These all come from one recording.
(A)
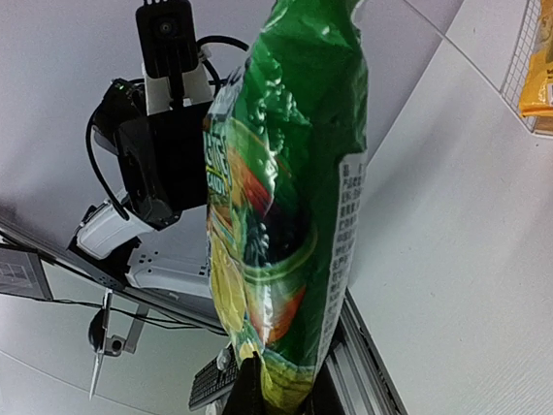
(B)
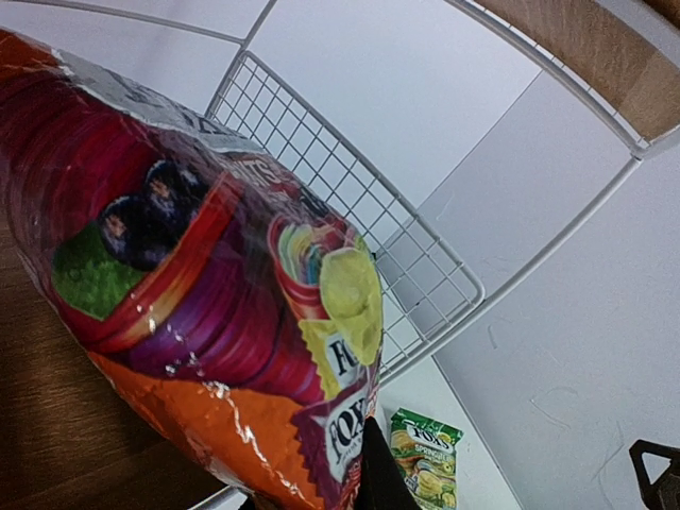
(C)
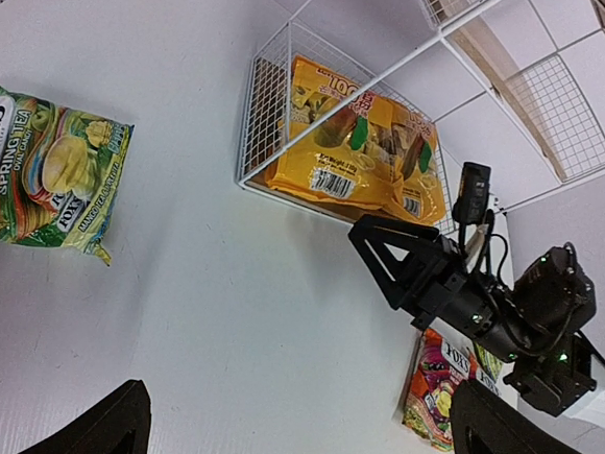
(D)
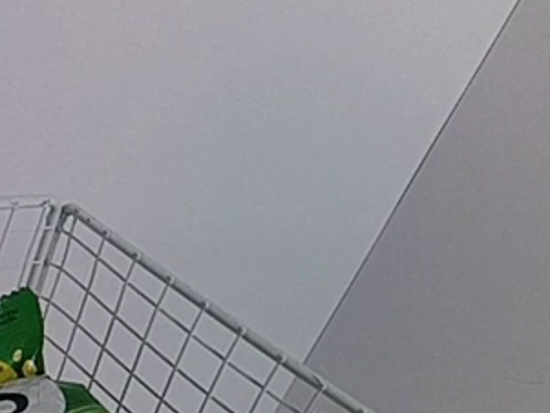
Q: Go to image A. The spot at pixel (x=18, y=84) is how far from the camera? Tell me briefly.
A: Depth: 0.493 m.
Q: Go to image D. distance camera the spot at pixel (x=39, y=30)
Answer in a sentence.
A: The camera is 0.305 m from the spot at pixel (x=39, y=30).
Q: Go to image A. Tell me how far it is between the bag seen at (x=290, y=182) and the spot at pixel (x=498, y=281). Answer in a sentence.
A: My estimate is 0.336 m.
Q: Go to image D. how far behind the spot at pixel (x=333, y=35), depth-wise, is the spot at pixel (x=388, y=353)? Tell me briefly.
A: By about 0.239 m.
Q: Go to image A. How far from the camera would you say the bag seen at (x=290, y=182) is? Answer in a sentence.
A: Its depth is about 0.055 m.
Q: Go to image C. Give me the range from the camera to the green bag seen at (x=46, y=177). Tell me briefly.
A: 0.207 m, roughly.
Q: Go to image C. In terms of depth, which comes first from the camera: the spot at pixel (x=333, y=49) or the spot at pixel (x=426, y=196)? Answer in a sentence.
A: The spot at pixel (x=426, y=196) is closer to the camera.
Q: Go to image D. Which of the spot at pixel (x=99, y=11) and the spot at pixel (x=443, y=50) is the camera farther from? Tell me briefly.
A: The spot at pixel (x=443, y=50).
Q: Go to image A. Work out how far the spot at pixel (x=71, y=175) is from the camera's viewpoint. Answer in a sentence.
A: It's 0.589 m away.
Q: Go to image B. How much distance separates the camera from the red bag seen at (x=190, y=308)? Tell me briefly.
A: 0.046 m or so.
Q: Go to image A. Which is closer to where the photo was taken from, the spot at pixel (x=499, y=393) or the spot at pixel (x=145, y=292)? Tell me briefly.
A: Should be the spot at pixel (x=499, y=393).
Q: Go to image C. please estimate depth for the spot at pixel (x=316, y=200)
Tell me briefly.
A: Looks like 0.370 m.
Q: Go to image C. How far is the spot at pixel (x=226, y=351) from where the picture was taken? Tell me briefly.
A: 0.294 m or so.
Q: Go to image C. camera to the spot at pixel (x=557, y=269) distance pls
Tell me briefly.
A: 0.237 m or so.
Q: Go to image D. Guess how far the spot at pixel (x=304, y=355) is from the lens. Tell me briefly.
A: 0.771 m from the camera.
